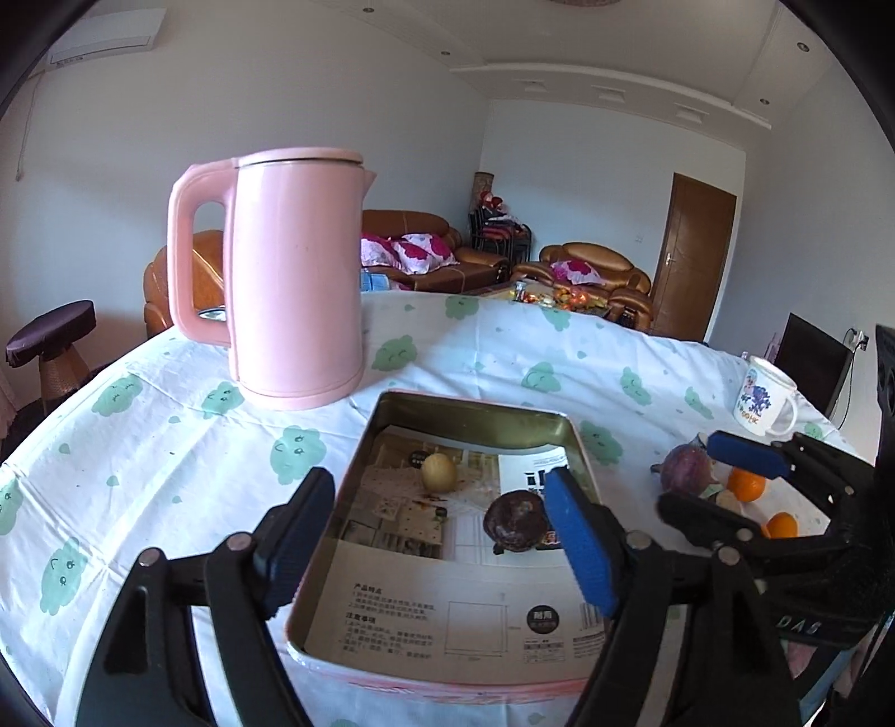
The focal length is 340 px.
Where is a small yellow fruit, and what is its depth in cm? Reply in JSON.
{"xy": [439, 472], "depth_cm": 22.1}
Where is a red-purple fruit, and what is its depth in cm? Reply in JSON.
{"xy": [684, 470], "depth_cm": 21.6}
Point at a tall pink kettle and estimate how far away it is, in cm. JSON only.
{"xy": [296, 274], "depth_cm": 25.1}
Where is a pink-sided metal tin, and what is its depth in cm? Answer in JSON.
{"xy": [481, 415], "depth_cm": 26.1}
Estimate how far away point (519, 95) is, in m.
3.239
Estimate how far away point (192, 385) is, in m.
0.287
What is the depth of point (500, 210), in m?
3.938
